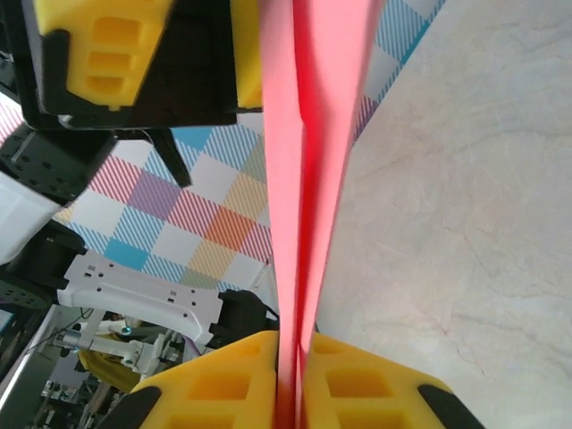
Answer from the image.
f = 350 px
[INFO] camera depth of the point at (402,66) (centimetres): 70.3
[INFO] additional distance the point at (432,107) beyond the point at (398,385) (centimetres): 44.5
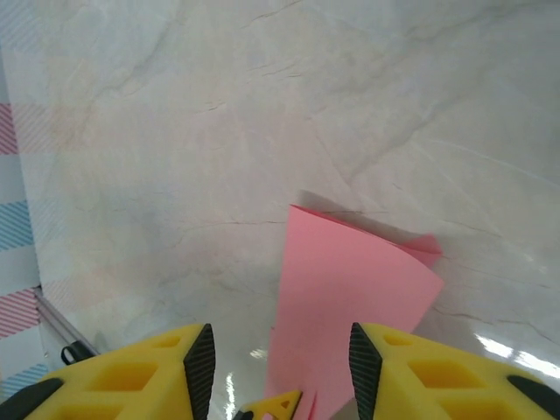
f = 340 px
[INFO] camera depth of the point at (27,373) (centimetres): 70.0
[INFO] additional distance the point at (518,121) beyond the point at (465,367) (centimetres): 6.1
